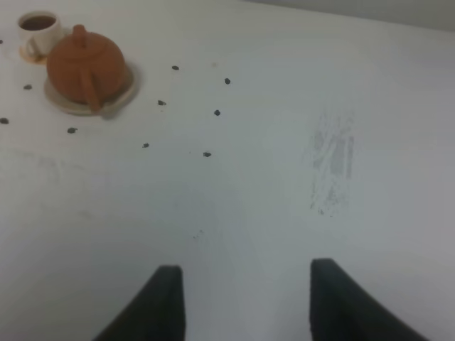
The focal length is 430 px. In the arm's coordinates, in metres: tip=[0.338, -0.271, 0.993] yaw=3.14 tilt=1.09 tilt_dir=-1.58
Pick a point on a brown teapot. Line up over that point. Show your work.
Brown teapot: pixel (86, 63)
Going straight down, the gripper lands: below the picture
Gap right in the picture ≈ -0.146 m
Gap up in the picture ≈ 0.345 m
Picture right, in the arm's axes = (cos(yaw), sin(yaw)) = (cos(3.14), sin(3.14)) = (-1.000, 0.002)
Picture up, in the arm's axes = (-sin(yaw), cos(yaw)) = (-0.002, -1.000)
Move = gap right × picture right + gap up × picture up = -0.146 × (-1.000, 0.002) + 0.345 × (-0.002, -1.000) = (0.145, -0.345) m
Target = tip + move = (0.338, -0.271) + (0.145, -0.345) = (0.483, -0.616) m
Distance to move = √(0.145² + (-0.345)²) = 0.374 m
Lined up already (within 0.02 m)? 0.374 ≥ 0.02, so no
